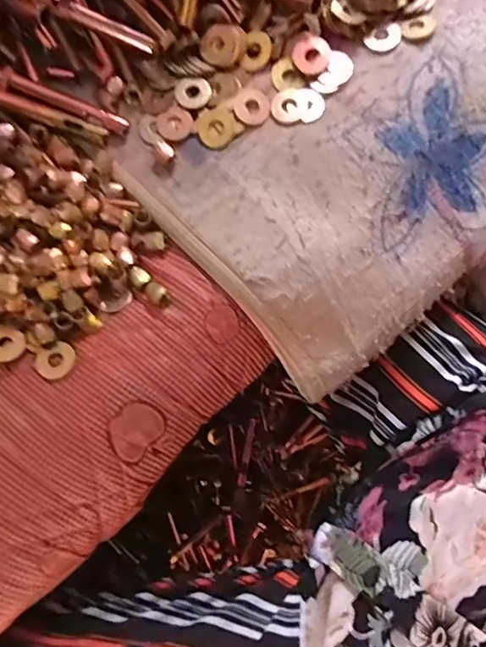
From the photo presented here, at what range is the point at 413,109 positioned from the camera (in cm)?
34.7

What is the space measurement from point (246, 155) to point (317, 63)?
8.1cm

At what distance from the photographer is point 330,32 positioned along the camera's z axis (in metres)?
0.358

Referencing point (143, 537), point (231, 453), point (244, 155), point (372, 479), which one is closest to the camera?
point (244, 155)

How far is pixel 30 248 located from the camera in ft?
1.016

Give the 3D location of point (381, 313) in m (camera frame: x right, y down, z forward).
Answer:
(0.094, -0.006, 0.341)

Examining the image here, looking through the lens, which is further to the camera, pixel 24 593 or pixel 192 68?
pixel 192 68

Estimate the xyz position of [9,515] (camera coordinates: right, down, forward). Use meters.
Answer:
(-0.139, 0.114, 0.278)

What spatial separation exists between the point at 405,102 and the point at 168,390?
24.8cm

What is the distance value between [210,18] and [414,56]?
0.467 ft

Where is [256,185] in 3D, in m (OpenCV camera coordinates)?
(0.009, -0.090, 0.333)

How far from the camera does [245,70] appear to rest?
1.172ft

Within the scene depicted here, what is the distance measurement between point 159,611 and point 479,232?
36.3cm

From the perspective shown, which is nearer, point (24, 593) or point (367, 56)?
point (24, 593)

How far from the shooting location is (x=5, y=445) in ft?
0.940

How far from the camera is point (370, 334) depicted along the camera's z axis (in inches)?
13.45

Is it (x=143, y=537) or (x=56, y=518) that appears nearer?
(x=56, y=518)

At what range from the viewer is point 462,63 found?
0.353 metres

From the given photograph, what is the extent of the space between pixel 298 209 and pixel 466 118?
0.436 feet

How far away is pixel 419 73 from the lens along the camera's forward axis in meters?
0.351

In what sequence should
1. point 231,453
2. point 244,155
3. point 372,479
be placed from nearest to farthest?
point 244,155 → point 372,479 → point 231,453

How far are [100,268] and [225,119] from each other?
13.4 centimetres

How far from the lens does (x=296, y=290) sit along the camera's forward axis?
318 millimetres
